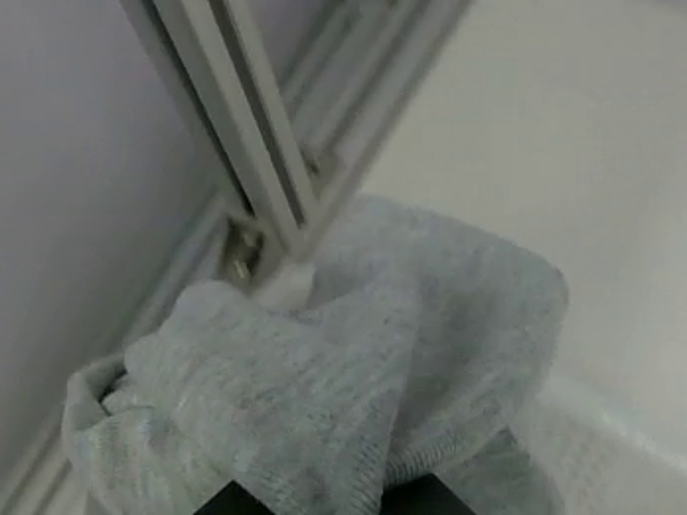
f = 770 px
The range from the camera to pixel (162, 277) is 55.9 cm.
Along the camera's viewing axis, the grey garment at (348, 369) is 10.6 cm out.
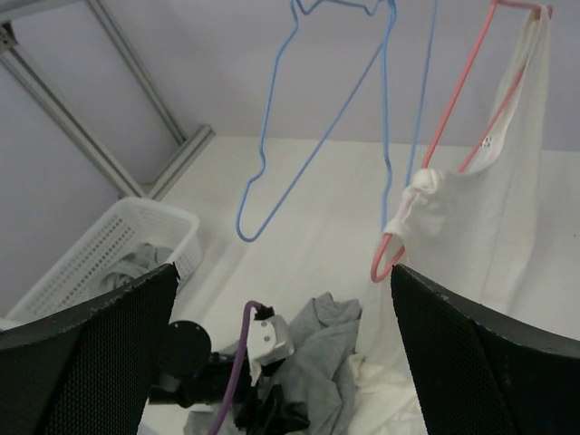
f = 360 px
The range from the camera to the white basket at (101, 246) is 76.8 cm.
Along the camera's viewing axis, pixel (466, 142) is 73.8 cm out.
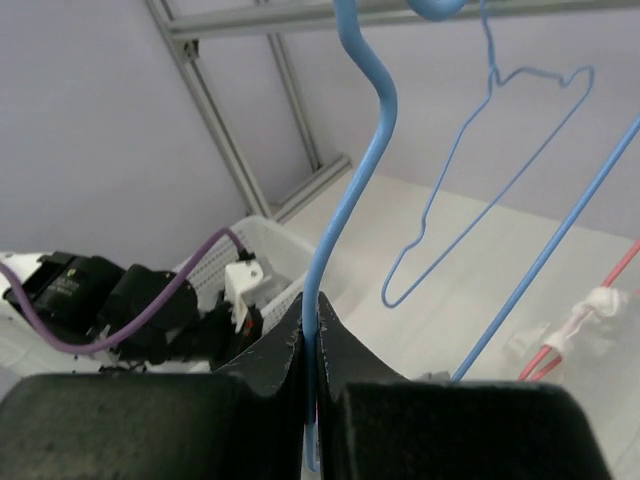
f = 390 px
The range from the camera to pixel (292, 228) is 98.7 cm.
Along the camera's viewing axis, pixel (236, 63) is 91.5 cm out.
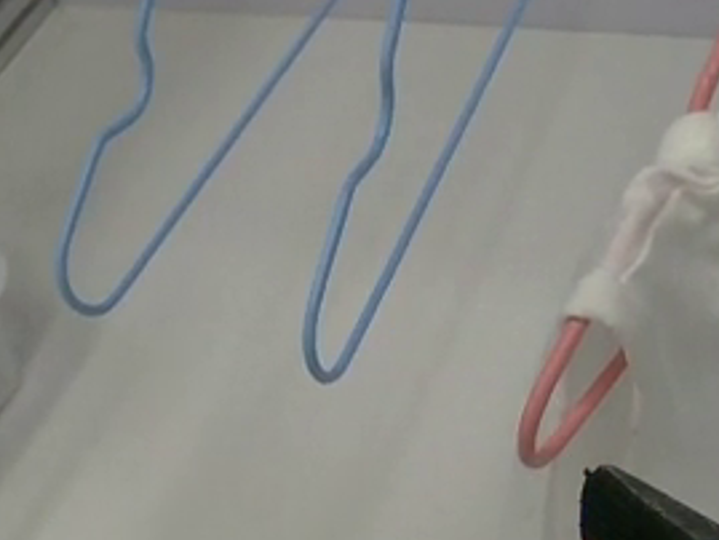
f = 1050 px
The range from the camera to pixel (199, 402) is 67.3 cm.
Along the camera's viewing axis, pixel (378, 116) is 81.1 cm out.
